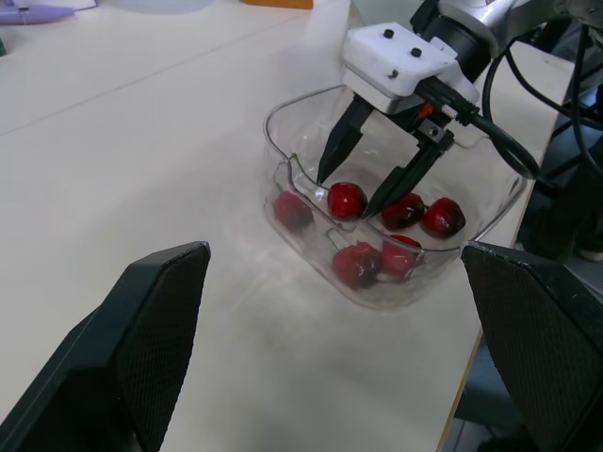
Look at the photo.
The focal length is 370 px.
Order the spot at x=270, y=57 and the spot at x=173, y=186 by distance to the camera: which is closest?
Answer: The spot at x=173, y=186
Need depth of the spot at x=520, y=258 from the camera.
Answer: 8.0 centimetres
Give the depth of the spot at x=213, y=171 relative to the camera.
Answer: 30.2 centimetres
